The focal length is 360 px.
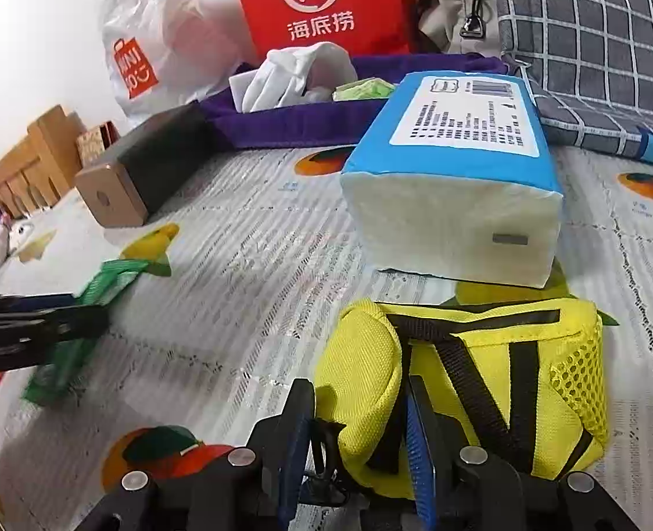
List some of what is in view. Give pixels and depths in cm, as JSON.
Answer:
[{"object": "blue tissue pack", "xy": [451, 181], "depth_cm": 12.4}, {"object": "yellow pouch", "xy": [474, 384], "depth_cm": 9.9}]

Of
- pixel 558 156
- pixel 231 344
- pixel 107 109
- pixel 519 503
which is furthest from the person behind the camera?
pixel 107 109

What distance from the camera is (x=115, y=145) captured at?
28.6cm

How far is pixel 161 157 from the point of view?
0.28 meters

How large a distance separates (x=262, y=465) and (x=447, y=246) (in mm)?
113

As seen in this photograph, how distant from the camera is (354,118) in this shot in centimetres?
27.6

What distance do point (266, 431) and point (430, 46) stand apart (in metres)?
0.49

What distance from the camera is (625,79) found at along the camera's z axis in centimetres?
25.3

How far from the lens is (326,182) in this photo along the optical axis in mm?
251

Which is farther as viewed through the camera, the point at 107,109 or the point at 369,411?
the point at 107,109

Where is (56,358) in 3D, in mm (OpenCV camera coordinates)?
(-171, 52, 172)

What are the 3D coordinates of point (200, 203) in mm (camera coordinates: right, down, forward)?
(-103, -51, 276)

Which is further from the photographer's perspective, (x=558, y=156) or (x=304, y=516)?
(x=558, y=156)

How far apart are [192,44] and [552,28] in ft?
1.52

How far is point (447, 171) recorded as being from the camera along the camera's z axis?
0.12m

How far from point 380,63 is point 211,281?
0.37 metres

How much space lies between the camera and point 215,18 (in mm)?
535

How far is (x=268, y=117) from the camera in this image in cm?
30.1
